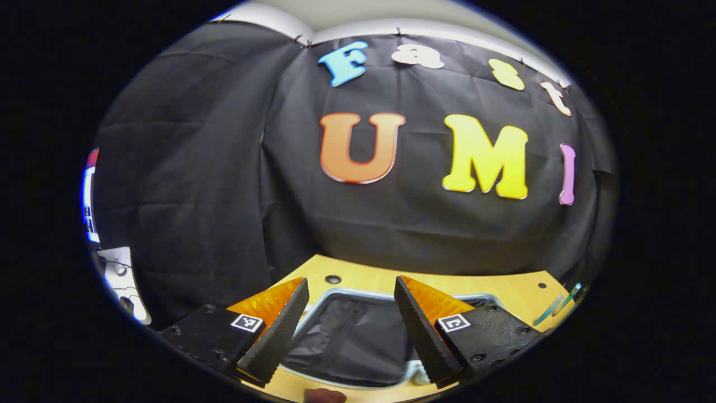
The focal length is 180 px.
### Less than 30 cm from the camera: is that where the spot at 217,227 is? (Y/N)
N

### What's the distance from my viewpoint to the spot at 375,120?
About 52.3 cm

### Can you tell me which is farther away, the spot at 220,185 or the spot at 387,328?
The spot at 220,185

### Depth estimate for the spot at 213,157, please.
About 44.3 cm

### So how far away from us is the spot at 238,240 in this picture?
About 54.3 cm

